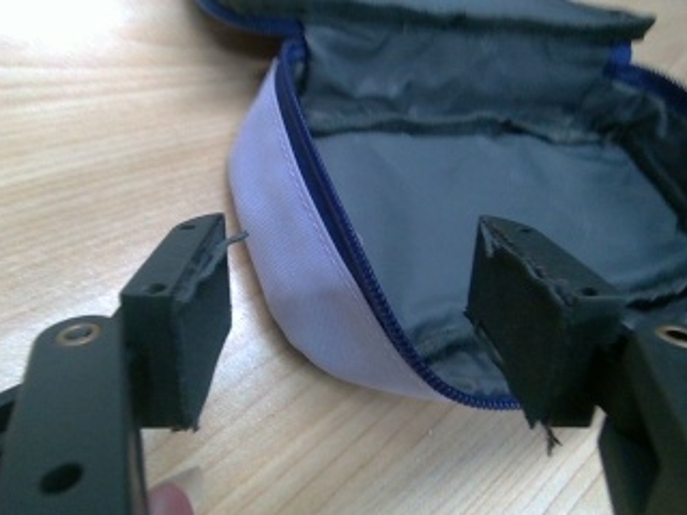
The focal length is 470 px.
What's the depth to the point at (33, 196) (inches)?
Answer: 5 inches or so.
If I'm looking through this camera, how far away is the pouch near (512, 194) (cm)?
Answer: I'd say 20 centimetres.
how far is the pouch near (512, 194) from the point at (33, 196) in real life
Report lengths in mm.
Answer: ~178 millimetres
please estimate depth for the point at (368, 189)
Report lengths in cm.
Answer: 17 centimetres from the camera.
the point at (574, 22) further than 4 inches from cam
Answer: Yep.
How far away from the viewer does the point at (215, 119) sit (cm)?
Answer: 17 centimetres or so.
